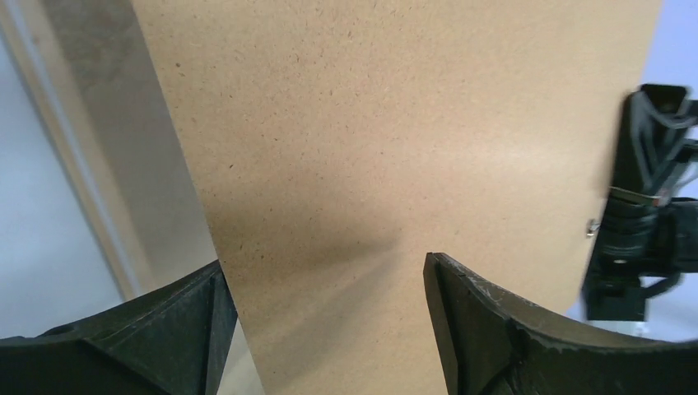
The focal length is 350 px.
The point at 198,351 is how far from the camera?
Around 10.5 centimetres
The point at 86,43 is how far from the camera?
Around 25.3 centimetres
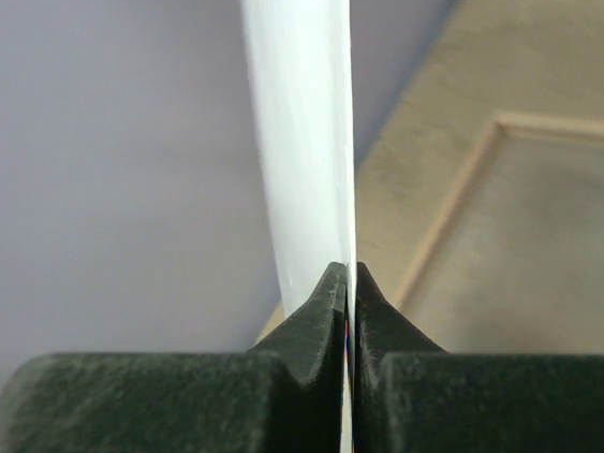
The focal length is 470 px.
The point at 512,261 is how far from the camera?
Around 42.3 centimetres
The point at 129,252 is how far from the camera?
Around 62.4 centimetres
